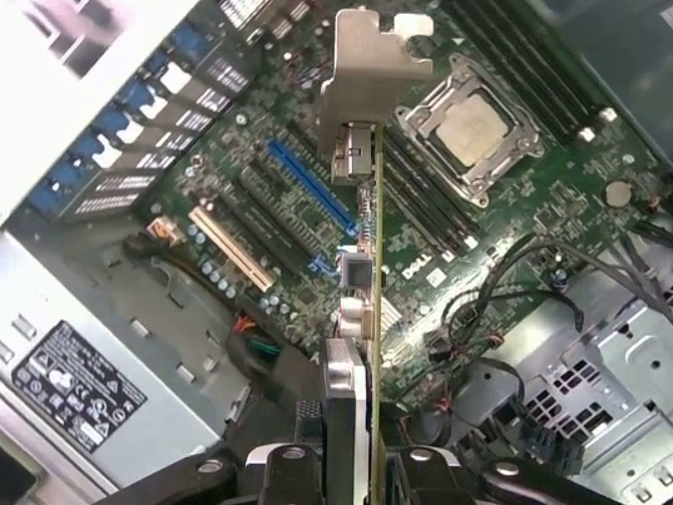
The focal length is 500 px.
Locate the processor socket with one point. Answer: (474, 124)
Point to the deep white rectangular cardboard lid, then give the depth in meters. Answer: Not found.
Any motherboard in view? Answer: Yes.
